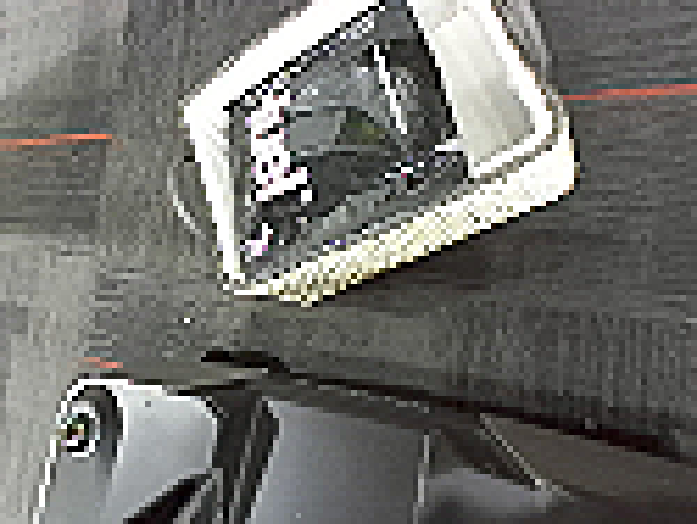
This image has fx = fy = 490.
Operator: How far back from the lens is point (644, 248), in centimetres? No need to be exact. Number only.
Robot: 56
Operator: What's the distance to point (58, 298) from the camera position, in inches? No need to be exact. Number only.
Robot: 37
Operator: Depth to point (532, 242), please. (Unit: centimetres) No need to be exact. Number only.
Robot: 60
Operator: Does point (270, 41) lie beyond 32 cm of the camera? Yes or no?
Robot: yes
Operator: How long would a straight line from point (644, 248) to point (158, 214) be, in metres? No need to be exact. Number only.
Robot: 0.73
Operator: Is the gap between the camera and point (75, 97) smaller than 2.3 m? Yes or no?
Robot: yes
